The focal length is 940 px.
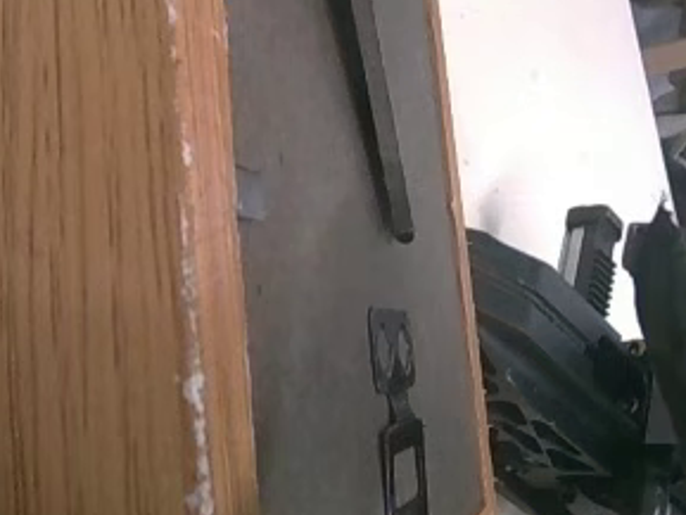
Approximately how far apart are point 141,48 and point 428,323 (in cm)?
8.9

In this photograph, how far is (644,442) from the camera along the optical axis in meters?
0.212

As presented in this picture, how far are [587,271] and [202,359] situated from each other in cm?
19.5

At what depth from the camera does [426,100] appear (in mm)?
147

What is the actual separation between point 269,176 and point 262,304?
0.047ft

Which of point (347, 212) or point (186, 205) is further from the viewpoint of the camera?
point (347, 212)

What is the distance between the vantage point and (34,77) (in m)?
0.071

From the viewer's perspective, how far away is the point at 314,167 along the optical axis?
108 millimetres

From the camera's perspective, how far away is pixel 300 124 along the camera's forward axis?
0.340 ft

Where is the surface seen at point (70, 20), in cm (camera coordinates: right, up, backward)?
(-2.1, 1.8, -7.0)

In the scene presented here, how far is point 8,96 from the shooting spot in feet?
0.233

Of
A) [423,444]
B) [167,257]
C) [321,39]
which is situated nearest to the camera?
[167,257]

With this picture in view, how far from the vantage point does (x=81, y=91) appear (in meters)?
0.069

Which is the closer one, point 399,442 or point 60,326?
point 60,326

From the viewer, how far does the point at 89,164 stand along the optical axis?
6.8 cm

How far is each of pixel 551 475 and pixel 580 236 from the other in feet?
0.217

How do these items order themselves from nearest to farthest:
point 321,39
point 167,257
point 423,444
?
1. point 167,257
2. point 321,39
3. point 423,444

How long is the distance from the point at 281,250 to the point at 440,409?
0.216ft

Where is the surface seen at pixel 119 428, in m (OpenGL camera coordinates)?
(-0.016, -0.012, -0.066)

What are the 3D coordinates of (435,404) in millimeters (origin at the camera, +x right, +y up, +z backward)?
(14, -22, -149)

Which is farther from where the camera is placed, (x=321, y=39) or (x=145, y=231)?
(x=321, y=39)

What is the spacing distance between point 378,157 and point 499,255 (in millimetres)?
81

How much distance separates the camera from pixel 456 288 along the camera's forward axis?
0.545 feet
